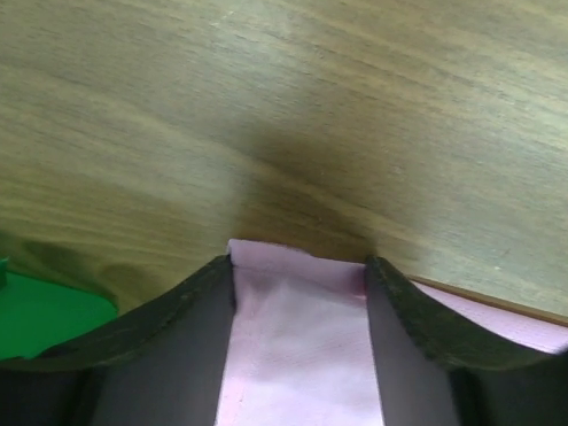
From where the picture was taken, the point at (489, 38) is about five inches away.
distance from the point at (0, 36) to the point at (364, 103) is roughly four inches
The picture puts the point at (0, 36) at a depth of five inches.
